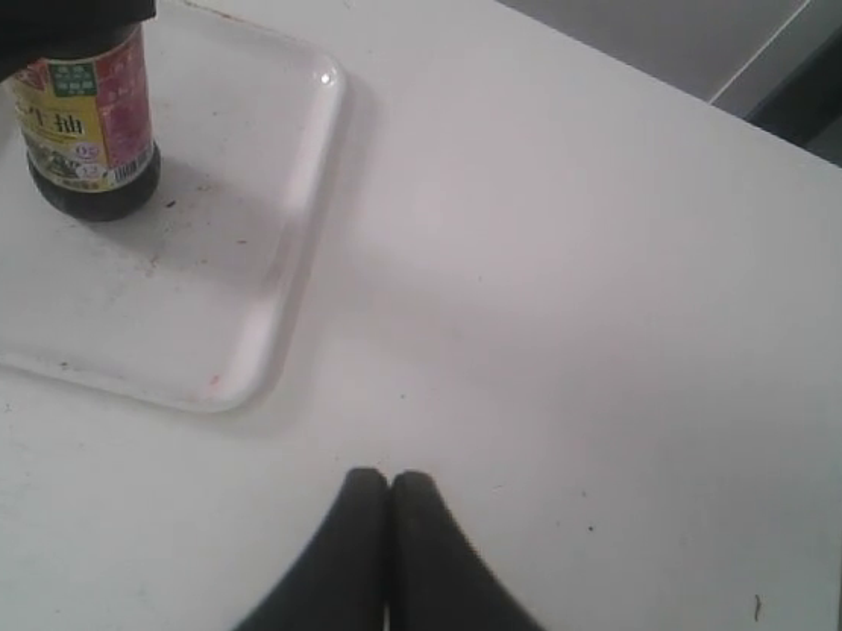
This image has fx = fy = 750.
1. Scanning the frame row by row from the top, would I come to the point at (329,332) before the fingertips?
Yes.
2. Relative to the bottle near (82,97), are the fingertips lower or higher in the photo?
Lower.
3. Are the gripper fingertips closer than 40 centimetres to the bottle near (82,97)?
Yes.
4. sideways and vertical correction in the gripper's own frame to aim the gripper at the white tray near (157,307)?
125 millimetres to the left, 60 millimetres down.
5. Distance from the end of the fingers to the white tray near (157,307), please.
325 millimetres.
